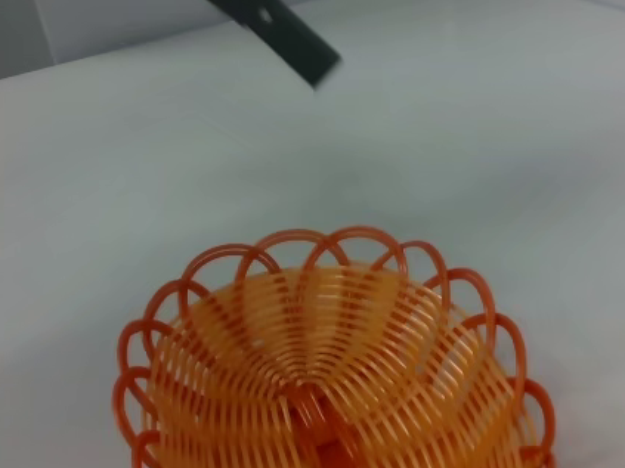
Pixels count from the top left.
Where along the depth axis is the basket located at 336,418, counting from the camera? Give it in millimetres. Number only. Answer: 313
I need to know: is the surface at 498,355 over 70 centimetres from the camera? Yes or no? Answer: No.
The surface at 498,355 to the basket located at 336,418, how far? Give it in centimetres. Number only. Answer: 6.9
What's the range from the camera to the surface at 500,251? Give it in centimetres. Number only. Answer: 40.3
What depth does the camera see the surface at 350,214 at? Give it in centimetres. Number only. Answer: 45.7
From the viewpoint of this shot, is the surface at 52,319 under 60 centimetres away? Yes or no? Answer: Yes.
